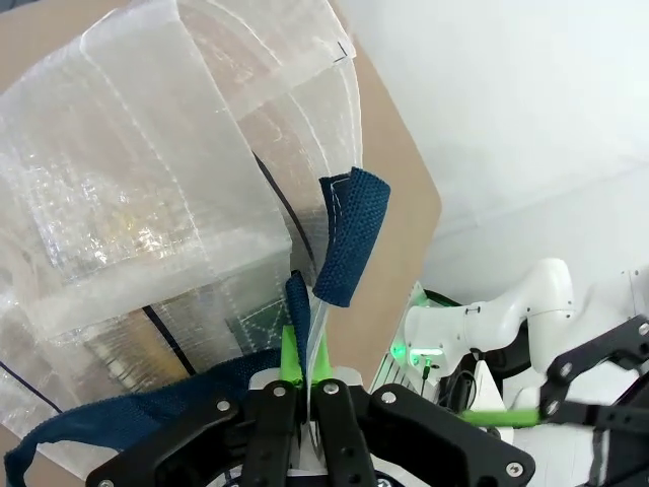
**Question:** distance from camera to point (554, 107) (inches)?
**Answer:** About 39.6 inches from the camera.

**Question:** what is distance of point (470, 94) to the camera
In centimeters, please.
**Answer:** Roughly 108.9 centimeters from the viewpoint.

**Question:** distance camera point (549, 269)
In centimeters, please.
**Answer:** 66.5 centimeters, roughly.

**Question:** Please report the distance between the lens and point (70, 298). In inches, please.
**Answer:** Roughly 8.5 inches.

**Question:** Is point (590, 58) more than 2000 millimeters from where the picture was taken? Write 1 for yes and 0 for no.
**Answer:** 0

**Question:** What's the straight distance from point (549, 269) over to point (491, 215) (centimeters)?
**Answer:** Best guess: 83.8 centimeters.

